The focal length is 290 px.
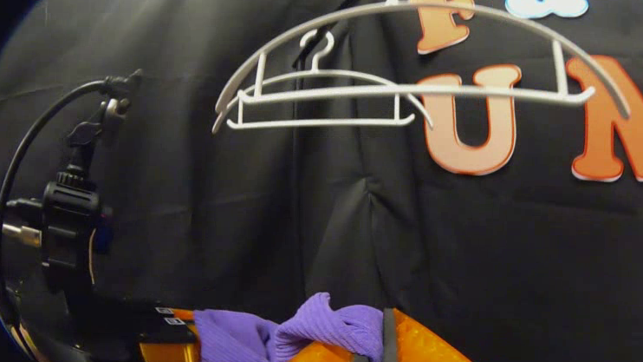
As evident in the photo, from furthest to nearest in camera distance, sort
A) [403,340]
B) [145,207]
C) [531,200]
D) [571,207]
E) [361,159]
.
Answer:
[361,159], [145,207], [531,200], [571,207], [403,340]

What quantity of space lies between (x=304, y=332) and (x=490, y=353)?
3.314ft

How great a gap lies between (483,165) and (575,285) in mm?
448

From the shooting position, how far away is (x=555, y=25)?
38.9cm

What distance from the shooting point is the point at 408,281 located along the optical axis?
1.03 m

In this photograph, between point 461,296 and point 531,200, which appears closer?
point 531,200

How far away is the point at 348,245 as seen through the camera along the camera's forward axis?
105.8 cm

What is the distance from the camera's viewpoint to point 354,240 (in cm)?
106.7

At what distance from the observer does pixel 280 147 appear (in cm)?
93.5

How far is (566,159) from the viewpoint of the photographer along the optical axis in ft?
1.43

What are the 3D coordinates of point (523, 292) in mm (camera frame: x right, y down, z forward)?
(549, 355, 560)

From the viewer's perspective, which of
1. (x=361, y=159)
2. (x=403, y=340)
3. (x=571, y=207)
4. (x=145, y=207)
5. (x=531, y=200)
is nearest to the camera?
(x=403, y=340)

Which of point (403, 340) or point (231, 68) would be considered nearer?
point (403, 340)

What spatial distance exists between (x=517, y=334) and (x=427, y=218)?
0.55 meters

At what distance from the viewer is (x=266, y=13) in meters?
0.86

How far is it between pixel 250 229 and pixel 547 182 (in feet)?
2.90

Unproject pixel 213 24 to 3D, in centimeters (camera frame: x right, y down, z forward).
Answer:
(-41.6, -62.8, 80.0)

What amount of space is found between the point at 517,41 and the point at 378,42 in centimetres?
54.0

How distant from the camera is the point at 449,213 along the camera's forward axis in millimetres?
791

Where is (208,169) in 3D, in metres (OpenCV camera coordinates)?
(-0.364, -0.043, 0.838)

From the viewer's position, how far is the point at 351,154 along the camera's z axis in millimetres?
1043

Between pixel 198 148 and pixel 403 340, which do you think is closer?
pixel 403 340

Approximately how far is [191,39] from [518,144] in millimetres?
1073
